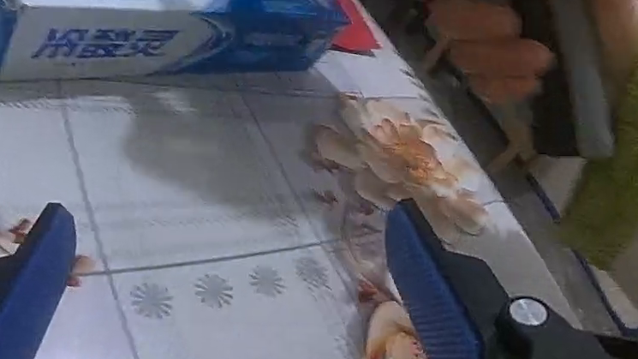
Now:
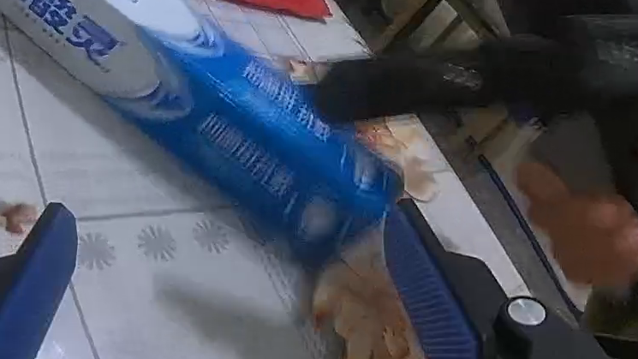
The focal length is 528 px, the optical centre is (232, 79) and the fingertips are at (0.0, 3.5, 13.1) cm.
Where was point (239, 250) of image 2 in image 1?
[294, 294]
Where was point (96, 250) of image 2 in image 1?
[154, 299]
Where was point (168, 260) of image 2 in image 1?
[224, 306]
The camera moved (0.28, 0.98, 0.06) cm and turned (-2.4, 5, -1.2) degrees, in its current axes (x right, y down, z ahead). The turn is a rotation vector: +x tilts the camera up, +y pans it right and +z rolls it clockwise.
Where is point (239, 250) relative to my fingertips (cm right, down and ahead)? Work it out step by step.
In image 1: (294, 294)
Lens distortion: too large to triangulate
Estimated depth ≈ 20.0 cm
Right of the camera ≈ 0.3 cm
Down from the camera ≈ 6.7 cm
From the fingertips = (right, down, depth) - fingertips = (0.3, 6.7, 20.0) - (0.0, 3.5, 13.1) = (0.3, 3.2, 6.9) cm
Would the fingertips close on that exact spot? no
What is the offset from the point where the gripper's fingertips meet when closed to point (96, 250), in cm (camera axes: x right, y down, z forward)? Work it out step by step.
In image 1: (154, 299)
Lens distortion: too large to triangulate
Estimated depth ≈ 16.6 cm
Right of the camera ≈ -4.6 cm
Down from the camera ≈ 5.7 cm
From the fingertips = (right, down, depth) - fingertips = (-4.6, 5.7, 16.6) - (0.0, 3.5, 13.1) = (-4.6, 2.2, 3.5) cm
Would the fingertips close on that exact spot? no
